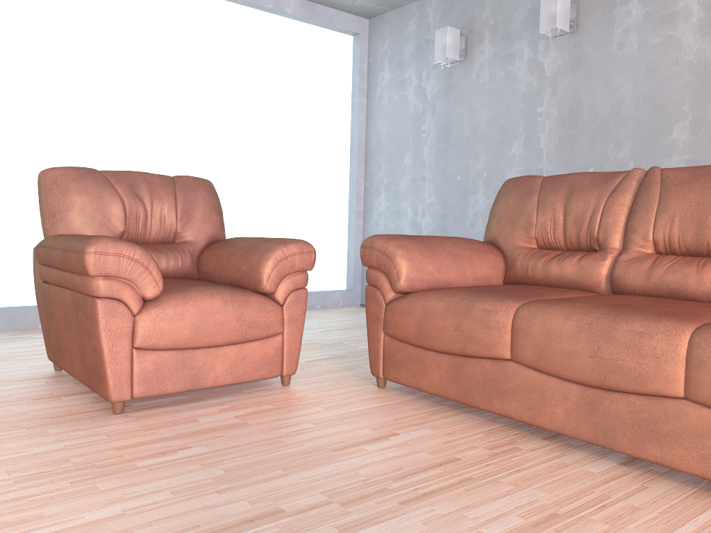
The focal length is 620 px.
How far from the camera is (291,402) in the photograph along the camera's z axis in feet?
7.79

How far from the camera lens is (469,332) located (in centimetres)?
218

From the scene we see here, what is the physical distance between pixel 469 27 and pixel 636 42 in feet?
4.26

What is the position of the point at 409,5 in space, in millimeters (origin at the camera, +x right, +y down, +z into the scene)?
(427, -2071, 4890)

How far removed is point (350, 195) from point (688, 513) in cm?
414

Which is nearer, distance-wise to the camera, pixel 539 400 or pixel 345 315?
pixel 539 400

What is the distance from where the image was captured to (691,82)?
325 centimetres

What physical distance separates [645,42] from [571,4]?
22.5 inches

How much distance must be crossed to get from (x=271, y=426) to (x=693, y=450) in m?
1.26

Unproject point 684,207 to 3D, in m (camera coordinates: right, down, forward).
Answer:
(1.23, -0.22, 2.30)

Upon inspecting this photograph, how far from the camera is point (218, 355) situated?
2.37m

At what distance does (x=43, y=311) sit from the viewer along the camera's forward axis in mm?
2661

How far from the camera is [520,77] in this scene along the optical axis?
4.08 meters

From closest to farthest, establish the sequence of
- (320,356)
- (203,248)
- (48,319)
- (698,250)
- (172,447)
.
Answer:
(172,447)
(698,250)
(48,319)
(203,248)
(320,356)

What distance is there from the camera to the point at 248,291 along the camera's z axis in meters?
2.49

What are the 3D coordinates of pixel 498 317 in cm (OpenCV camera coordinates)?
(49, 17, 209)

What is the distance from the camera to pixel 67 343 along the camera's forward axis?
2.43m

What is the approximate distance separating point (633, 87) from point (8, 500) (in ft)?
11.5

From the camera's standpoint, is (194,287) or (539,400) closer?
(539,400)

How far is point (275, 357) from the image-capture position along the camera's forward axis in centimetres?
254

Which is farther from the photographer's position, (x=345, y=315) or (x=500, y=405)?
(x=345, y=315)

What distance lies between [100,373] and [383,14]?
4034mm

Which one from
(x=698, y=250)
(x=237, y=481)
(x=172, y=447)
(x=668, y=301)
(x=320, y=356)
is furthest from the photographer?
(x=320, y=356)
